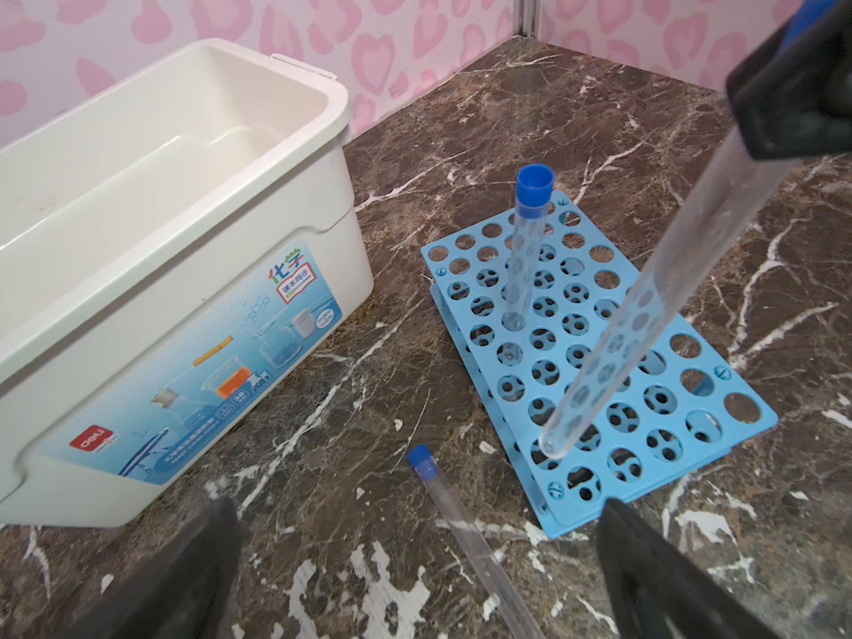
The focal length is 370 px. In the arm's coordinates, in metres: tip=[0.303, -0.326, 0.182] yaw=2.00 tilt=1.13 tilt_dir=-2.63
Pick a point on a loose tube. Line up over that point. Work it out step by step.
Loose tube: pixel (463, 526)
Where the gripper would land: (459, 575)
Gap right in the picture ~ 0.004 m
Gap up in the picture ~ 0.023 m
Picture right, in the arm's axes = (cos(yaw), sin(yaw)) = (cos(2.00), sin(2.00)) = (-0.416, 0.909)
Picture up, in the arm's axes = (-sin(yaw), cos(yaw)) = (-0.909, -0.416)
Move = gap right * picture right + gap up * picture up = 0.004 * (-0.416, 0.909) + 0.023 * (-0.909, -0.416) = (-0.023, -0.006) m
Target = tip + move = (0.303, -0.326) + (-0.023, -0.006) = (0.280, -0.332) m
Distance to move = sqrt((-0.023)**2 + (-0.006)**2) = 0.024 m
Lined up to begin with (within 0.02 m)? 0.024 >= 0.02, so no
